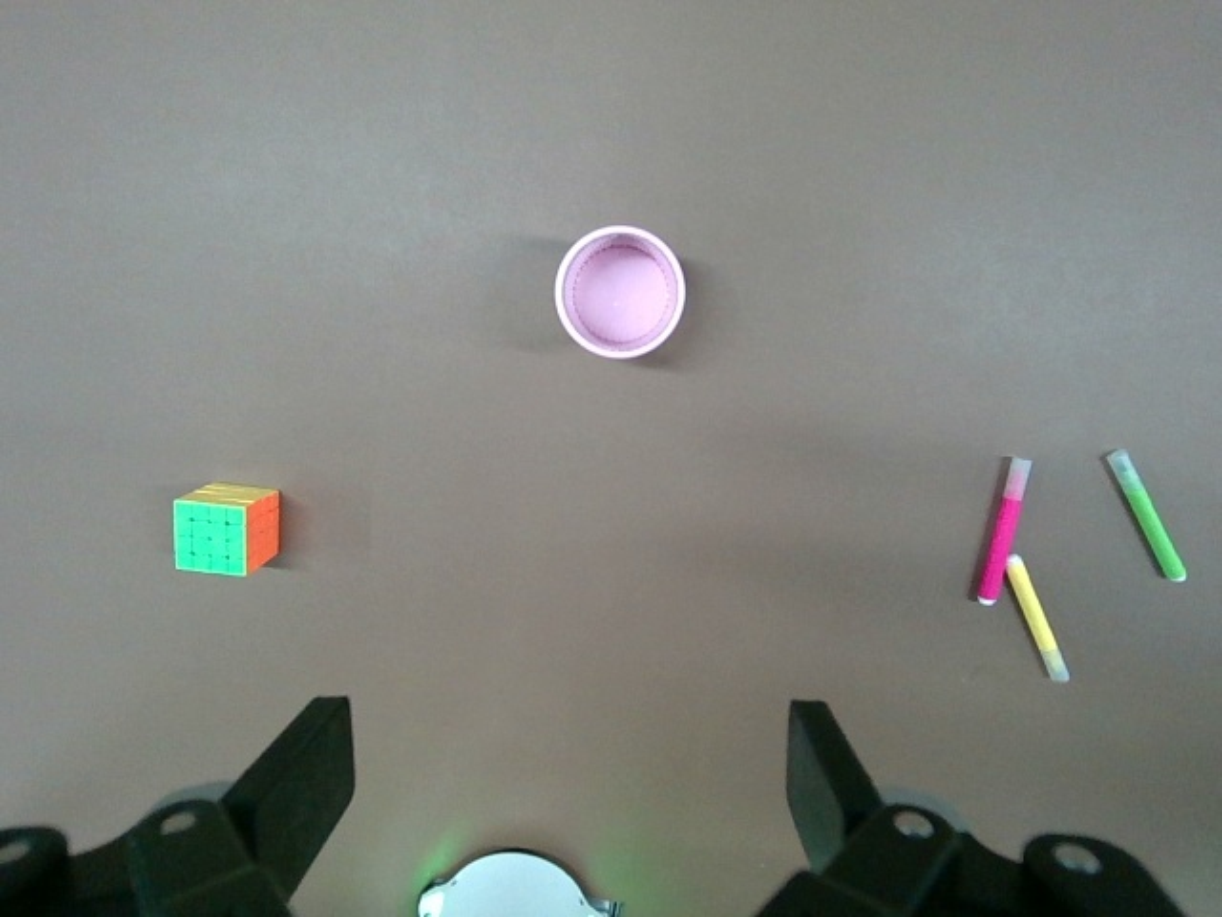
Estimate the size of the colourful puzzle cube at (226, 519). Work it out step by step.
Real span ~ 7.8 cm
Edge pixels: (224, 573), (228, 483)
Span in the image = sqrt((228 - 224)**2 + (573 - 483)**2) = 90 px
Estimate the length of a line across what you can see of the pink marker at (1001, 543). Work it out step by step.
Real span ~ 13.1 cm
Edge pixels: (986, 605), (1023, 458)
Span in the image = sqrt((1023 - 986)**2 + (605 - 458)**2) = 152 px
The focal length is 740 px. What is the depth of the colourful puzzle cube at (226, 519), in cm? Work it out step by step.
Depth = focal length * real span / span in the image = 740 * 7.8 / 90 = 64.1 cm
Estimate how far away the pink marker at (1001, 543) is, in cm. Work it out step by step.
Depth = focal length * real span / span in the image = 740 * 13.1 / 152 = 63.8 cm
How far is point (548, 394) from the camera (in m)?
0.623
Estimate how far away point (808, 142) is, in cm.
57.7
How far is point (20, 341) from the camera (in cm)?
62.0
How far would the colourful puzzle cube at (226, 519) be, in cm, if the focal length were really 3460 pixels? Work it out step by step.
Depth = focal length * real span / span in the image = 3460 * 7.8 / 90 = 299.9 cm
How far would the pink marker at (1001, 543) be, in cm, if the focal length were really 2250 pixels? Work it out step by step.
Depth = focal length * real span / span in the image = 2250 * 13.1 / 152 = 193.9 cm
